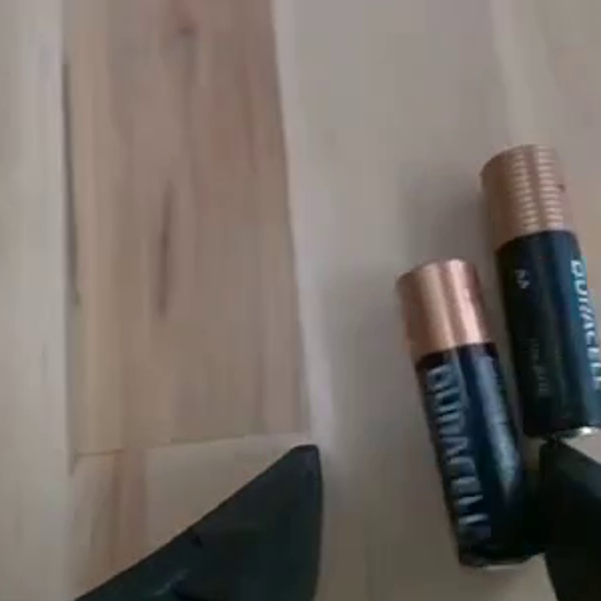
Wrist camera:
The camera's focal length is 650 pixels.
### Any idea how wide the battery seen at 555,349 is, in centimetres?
1.3cm

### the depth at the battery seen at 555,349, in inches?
3.7in

